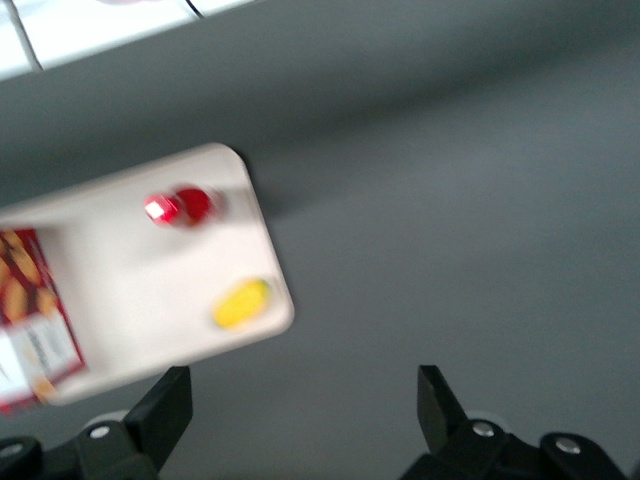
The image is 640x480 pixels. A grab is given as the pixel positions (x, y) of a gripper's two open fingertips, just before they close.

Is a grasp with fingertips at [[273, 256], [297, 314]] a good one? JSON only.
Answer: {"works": false, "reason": "misses"}

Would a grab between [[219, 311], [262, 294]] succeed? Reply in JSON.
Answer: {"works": false, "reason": "too_narrow"}

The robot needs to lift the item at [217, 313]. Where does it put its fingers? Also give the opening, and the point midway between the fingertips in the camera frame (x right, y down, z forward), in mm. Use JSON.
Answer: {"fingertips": [[226, 284], [260, 316]], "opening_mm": 65, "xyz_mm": [-110, 82, 525]}

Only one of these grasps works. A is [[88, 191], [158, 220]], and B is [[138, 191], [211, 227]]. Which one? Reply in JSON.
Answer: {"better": "B", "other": "finger_hits_object"}

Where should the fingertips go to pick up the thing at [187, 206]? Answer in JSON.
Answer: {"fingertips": [[174, 167], [178, 249]]}

